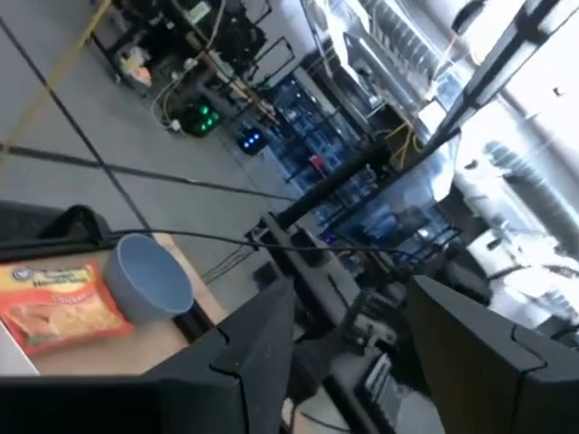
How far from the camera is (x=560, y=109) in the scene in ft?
10.071

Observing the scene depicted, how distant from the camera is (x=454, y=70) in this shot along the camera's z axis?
12.281ft

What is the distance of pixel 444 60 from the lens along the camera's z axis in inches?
148.23

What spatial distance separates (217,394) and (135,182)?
10.129 ft

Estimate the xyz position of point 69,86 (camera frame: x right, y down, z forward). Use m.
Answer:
(-1.693, -1.009, 3.105)

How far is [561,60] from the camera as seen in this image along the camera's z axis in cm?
273.9

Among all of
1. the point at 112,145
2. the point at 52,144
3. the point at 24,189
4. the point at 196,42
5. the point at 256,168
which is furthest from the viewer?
the point at 256,168

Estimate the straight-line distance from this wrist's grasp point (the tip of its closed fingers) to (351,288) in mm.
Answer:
1312

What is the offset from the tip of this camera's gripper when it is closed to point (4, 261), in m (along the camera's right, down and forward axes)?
(-0.357, 0.033, 0.374)

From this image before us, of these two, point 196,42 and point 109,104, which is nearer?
point 109,104

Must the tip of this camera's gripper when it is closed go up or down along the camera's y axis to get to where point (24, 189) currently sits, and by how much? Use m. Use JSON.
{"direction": "up", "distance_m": 0.151}

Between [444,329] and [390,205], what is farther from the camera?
[390,205]

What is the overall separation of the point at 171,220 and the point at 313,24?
3.303m

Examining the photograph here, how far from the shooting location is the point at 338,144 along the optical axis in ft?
16.247

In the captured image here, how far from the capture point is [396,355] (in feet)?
1.161

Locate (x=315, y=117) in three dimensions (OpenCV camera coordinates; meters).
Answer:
(0.339, -1.269, 4.996)

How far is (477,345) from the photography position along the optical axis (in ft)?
0.221

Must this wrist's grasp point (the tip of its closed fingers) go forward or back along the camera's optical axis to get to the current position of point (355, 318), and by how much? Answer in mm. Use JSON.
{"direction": "forward", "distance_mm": 243}

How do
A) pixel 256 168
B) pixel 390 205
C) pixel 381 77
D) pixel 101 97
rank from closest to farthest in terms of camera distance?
pixel 390 205, pixel 101 97, pixel 381 77, pixel 256 168

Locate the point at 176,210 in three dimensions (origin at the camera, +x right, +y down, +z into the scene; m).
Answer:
(-0.893, -0.052, 3.176)

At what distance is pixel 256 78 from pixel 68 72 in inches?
94.04

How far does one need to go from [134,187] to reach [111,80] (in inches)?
67.47

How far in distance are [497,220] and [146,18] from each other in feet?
14.281

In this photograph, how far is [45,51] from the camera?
3.140m

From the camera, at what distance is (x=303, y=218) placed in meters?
1.202

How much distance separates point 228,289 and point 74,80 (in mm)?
2096

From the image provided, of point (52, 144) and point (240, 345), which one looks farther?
point (52, 144)
